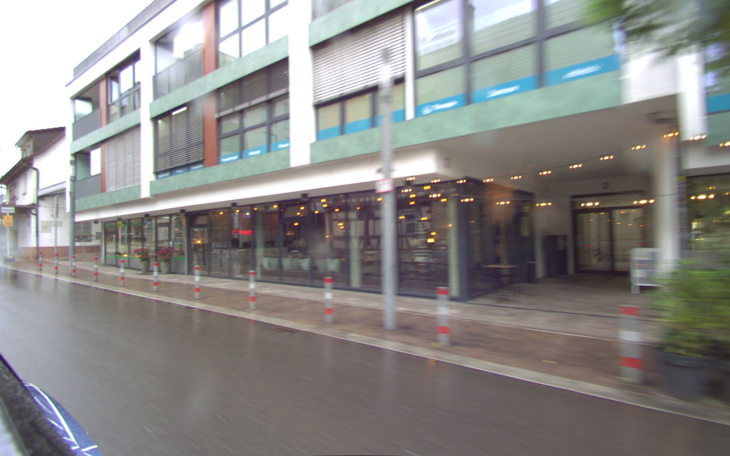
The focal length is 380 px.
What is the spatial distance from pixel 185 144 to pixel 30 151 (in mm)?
21351

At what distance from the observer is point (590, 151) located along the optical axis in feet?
28.0

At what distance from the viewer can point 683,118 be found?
5.69 metres

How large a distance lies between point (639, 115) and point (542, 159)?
328 centimetres

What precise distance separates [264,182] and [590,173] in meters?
9.73

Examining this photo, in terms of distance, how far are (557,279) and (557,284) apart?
1429 millimetres

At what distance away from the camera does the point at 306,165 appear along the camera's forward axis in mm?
9397

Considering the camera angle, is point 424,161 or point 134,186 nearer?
point 424,161

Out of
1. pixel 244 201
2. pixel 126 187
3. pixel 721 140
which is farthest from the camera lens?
pixel 126 187

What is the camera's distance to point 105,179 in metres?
16.9

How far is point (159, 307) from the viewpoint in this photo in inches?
550

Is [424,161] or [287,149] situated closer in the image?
[424,161]

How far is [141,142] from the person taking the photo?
14318 mm

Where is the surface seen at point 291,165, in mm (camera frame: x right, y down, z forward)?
(-1694, -1493, 9425)

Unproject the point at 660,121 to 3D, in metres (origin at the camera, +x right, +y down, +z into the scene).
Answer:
(5.07, -1.73, 6.40)

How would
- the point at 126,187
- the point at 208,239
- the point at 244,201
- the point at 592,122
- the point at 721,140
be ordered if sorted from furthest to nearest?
the point at 126,187
the point at 208,239
the point at 244,201
the point at 721,140
the point at 592,122

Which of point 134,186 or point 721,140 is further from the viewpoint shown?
point 134,186

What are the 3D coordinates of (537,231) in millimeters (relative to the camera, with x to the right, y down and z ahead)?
(6520, 163, 13867)

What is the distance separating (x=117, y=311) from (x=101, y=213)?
26.2ft

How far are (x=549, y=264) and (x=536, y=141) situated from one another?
5.95 metres

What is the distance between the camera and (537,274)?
12.8 m

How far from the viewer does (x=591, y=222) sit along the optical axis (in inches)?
623

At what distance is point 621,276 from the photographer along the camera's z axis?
11986 millimetres
